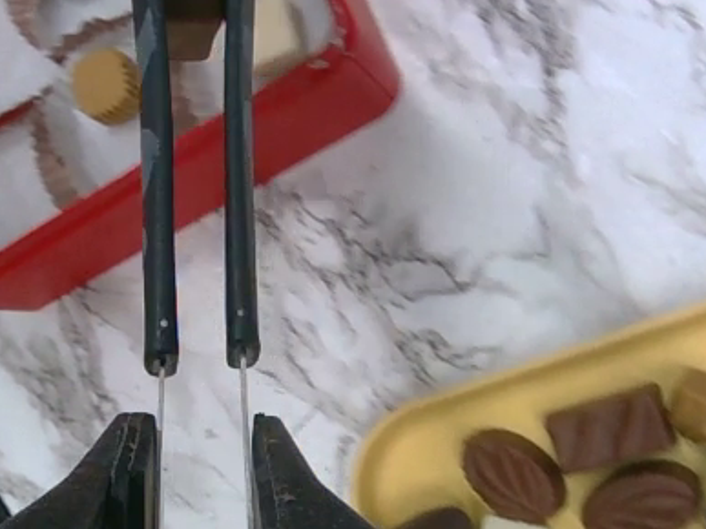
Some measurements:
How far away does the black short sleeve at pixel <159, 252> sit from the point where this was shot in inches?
I can't find the black short sleeve in this picture.
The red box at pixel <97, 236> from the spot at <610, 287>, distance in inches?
Close to 7.1 inches.
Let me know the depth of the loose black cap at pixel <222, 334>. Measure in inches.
I don't see the loose black cap anywhere in the frame.
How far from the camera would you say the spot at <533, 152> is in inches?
Looks like 11.2 inches.
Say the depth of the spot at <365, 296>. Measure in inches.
Its depth is about 11.7 inches.
